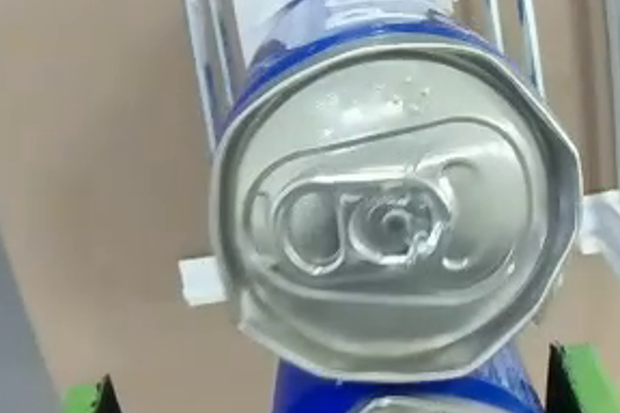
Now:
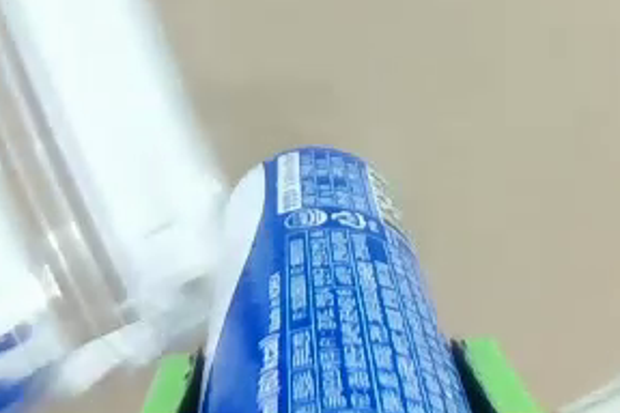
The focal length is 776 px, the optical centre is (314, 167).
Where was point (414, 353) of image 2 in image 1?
moved
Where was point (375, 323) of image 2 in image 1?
moved
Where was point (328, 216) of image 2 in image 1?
out of view
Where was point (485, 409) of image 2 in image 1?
on the gripper
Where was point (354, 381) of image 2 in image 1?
moved
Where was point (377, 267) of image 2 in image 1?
moved
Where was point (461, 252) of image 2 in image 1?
out of view
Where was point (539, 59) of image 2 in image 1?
out of view
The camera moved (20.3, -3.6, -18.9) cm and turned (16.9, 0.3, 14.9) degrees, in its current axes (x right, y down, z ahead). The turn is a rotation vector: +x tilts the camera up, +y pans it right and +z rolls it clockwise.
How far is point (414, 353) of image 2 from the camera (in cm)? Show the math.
In image 1: it moved, so can't triangulate
Depth by eye ≈ 12.2 cm
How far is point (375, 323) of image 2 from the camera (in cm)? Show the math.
In image 1: it moved, so can't triangulate
Depth by eye ≈ 12.6 cm
